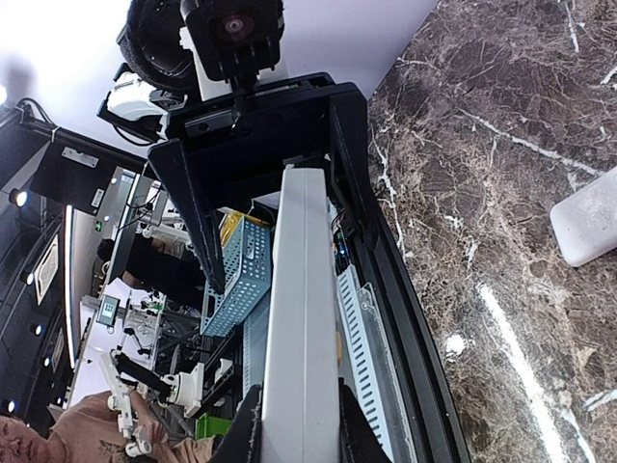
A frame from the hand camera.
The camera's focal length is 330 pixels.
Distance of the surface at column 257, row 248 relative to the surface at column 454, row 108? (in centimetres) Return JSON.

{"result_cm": 53.6}

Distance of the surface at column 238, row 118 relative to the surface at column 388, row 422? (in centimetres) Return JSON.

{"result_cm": 32.6}

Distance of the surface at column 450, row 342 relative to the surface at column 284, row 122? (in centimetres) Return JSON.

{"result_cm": 25.2}

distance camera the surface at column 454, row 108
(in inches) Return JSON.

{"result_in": 15.1}

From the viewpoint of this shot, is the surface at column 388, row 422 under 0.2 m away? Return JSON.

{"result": false}

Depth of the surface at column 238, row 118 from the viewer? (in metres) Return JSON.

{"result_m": 0.161}

